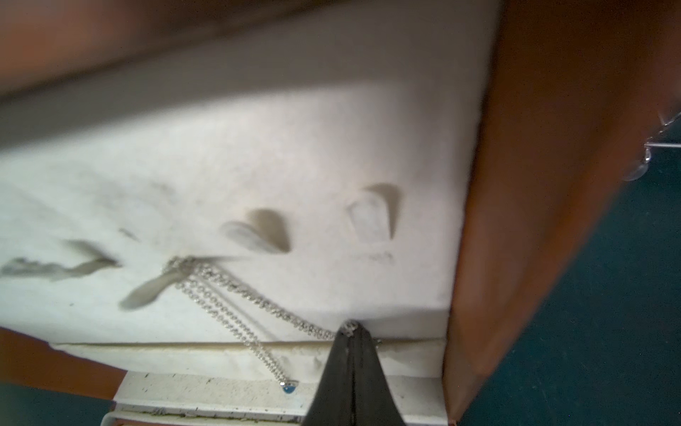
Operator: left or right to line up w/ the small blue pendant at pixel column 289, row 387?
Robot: Left
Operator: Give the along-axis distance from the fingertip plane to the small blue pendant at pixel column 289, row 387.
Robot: 1.7 centimetres
